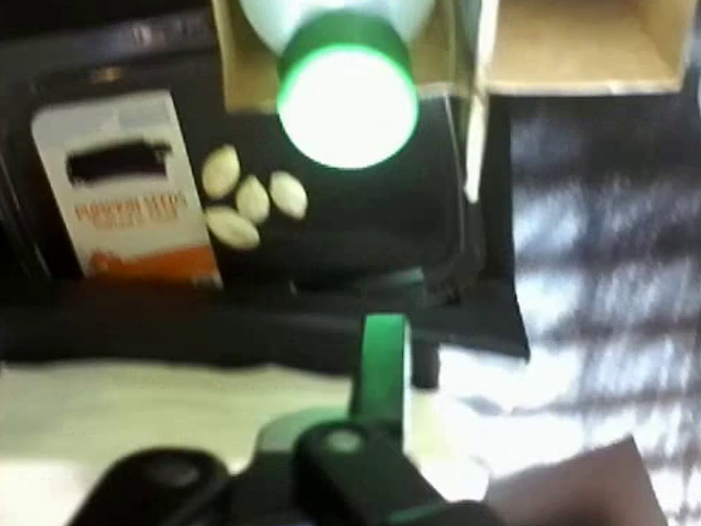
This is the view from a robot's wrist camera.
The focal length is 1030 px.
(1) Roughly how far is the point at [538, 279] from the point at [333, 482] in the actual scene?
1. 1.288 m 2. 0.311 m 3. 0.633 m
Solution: 2
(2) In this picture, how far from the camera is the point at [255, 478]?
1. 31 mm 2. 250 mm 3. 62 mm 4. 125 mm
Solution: 4
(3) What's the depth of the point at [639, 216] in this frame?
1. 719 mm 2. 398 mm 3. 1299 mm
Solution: 2
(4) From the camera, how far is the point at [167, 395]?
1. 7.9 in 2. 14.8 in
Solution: 2
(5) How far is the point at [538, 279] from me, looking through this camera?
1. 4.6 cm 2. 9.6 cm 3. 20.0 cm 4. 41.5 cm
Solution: 4
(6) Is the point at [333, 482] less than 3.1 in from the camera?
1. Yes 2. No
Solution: 2
